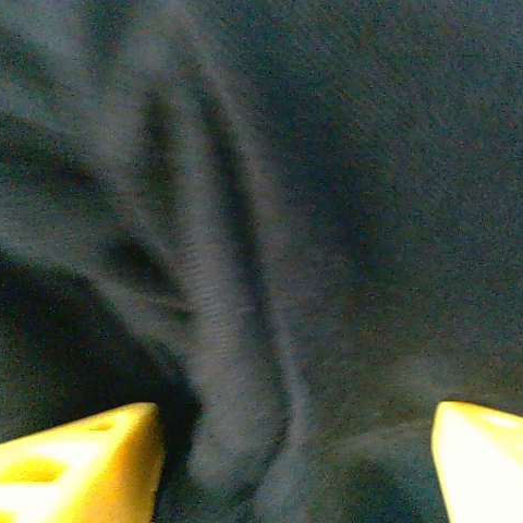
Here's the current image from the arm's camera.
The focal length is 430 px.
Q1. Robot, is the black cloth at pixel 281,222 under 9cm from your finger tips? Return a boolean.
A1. true

